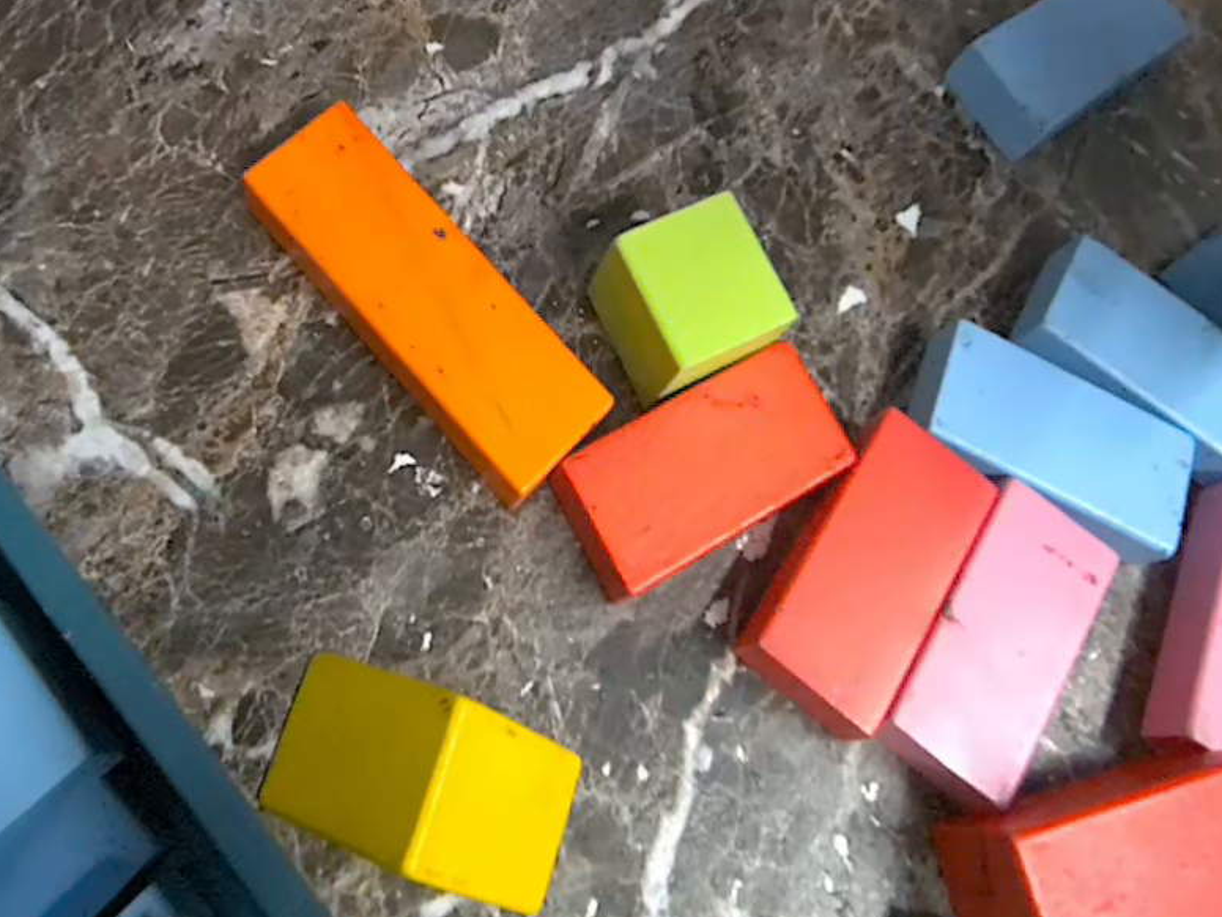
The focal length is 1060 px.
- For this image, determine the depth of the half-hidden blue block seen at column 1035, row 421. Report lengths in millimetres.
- 239 mm from the camera.
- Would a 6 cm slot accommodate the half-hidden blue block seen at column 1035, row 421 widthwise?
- Yes
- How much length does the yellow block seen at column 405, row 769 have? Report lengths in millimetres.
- 57 mm.
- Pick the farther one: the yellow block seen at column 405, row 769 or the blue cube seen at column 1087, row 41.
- Looks like the blue cube.
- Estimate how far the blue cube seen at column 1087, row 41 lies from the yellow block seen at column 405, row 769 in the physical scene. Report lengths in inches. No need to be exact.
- roughly 9 in
